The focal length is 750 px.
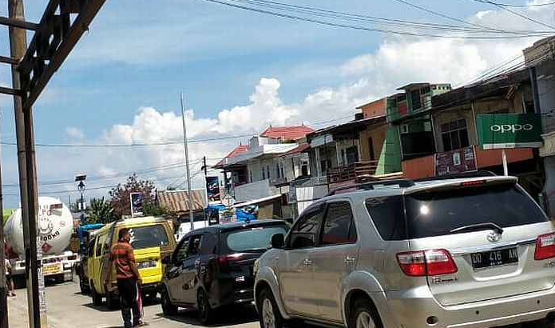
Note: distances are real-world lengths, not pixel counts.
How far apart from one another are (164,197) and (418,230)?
2837 inches

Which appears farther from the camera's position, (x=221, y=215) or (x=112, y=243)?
(x=221, y=215)

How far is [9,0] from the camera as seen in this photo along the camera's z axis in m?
11.5

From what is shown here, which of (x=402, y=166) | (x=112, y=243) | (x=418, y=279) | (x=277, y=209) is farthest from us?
(x=277, y=209)

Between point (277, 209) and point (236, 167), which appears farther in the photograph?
point (236, 167)

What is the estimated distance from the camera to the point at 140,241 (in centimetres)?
1911

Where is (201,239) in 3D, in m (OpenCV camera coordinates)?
(-1.47, 1.46, 14.41)

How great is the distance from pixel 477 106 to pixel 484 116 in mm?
5563

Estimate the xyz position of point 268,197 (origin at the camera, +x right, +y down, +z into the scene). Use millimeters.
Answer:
(-673, 2537, 57049)

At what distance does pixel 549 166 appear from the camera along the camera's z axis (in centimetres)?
3136

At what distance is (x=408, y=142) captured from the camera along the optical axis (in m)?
42.2

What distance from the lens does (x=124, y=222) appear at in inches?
762

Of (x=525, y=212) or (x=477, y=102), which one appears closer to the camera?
(x=525, y=212)

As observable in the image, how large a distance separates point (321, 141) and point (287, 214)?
324 inches

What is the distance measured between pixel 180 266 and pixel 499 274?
917cm

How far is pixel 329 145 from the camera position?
4997 cm

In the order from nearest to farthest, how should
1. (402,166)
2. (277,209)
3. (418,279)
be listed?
1. (418,279)
2. (402,166)
3. (277,209)

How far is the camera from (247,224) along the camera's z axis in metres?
13.7

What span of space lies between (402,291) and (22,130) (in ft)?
24.0

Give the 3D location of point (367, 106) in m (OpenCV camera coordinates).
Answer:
(5.96, -3.77, 49.34)

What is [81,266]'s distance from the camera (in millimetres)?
26125

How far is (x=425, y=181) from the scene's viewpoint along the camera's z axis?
25.1 ft

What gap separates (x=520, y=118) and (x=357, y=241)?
24.6 meters
